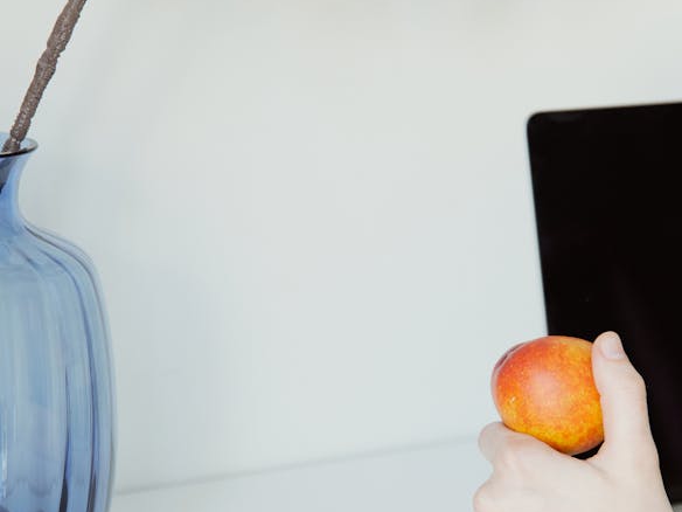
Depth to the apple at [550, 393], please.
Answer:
About 912 mm.
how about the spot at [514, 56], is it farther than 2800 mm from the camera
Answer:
No.
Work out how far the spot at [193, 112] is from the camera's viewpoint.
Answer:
About 1096 mm.
